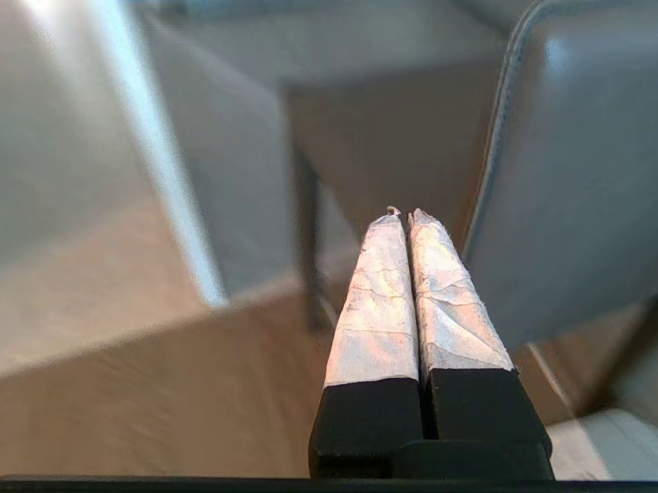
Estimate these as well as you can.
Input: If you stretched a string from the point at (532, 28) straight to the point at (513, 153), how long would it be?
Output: around 5.1 cm
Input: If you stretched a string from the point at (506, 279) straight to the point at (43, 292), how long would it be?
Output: around 110.4 cm
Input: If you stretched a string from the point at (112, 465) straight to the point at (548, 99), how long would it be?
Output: around 91.2 cm
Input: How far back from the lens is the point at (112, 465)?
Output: around 81.2 cm
